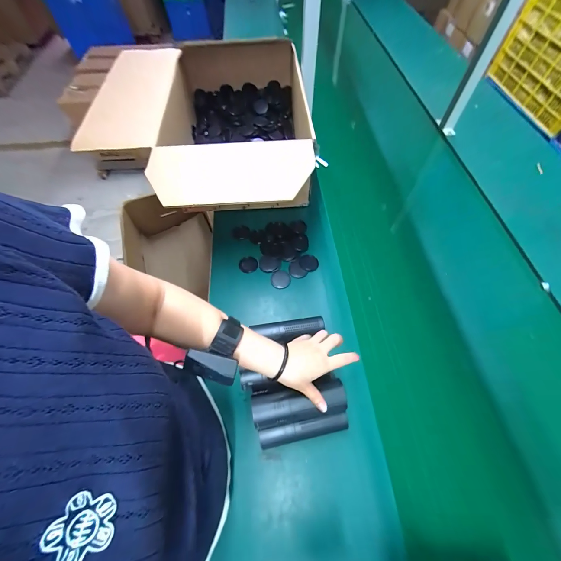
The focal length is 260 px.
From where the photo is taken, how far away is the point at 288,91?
0.966m

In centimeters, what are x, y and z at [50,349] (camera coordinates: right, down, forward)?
(-14.7, 4.4, 16.4)

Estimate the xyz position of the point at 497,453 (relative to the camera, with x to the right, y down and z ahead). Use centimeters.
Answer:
(42.7, 34.1, 50.6)

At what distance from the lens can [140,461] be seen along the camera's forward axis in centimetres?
18.3

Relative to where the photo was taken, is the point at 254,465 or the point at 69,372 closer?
the point at 69,372

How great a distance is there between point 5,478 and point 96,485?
4.9 cm

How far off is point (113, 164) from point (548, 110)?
8.972 ft

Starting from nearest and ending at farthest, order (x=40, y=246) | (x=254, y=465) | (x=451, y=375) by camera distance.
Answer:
(x=40, y=246) → (x=254, y=465) → (x=451, y=375)

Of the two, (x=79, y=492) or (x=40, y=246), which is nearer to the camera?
(x=79, y=492)

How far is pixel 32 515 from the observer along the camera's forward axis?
5.40 inches

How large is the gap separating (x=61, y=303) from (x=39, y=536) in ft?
0.426

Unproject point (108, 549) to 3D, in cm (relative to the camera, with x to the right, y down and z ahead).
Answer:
(-10.5, 16.5, 15.7)

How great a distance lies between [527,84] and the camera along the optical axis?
150.9 centimetres

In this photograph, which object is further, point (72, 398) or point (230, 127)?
point (230, 127)

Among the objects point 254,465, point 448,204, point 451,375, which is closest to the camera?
point 254,465

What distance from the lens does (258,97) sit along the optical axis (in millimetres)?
971

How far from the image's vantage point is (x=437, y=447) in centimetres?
54.6

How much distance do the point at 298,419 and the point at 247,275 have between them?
0.372 metres

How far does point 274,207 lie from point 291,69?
546 millimetres

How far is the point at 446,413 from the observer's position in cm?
57.9

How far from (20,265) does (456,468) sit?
0.732m

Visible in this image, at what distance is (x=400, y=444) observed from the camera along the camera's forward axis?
56.4cm

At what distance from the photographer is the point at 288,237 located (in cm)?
72.6
